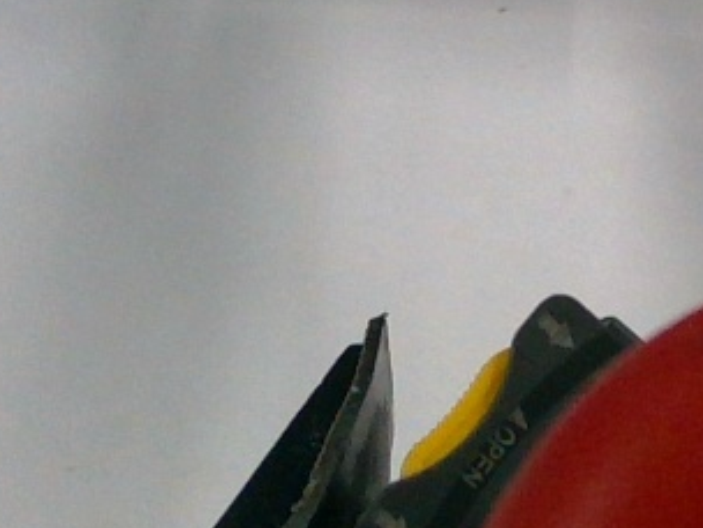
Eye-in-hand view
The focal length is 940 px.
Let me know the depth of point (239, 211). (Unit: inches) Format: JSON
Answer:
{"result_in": 13.9}
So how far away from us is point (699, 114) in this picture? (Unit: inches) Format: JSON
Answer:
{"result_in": 14.1}
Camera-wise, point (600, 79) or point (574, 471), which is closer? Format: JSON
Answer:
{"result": "point (574, 471)"}
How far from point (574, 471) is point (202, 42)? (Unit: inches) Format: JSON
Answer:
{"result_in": 14.2}
